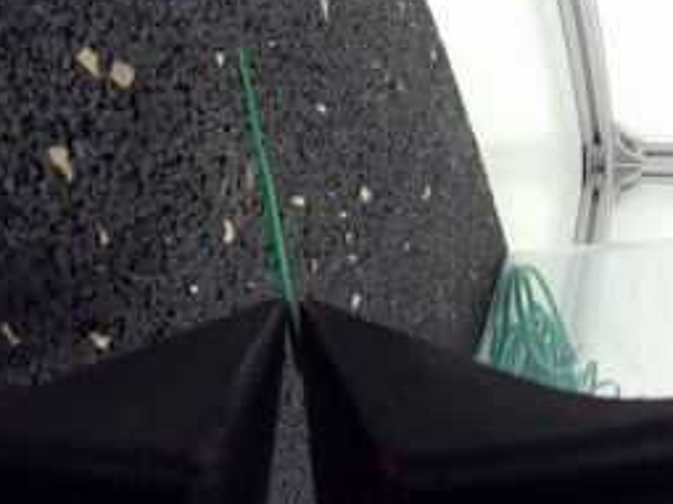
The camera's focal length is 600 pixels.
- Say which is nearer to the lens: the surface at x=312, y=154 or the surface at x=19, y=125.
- The surface at x=19, y=125, it seems.
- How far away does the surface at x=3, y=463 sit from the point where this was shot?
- Depth: 3.8 cm.
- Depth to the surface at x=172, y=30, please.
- That's 12.1 cm.
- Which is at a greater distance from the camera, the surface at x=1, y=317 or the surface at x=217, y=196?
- The surface at x=217, y=196 is further.
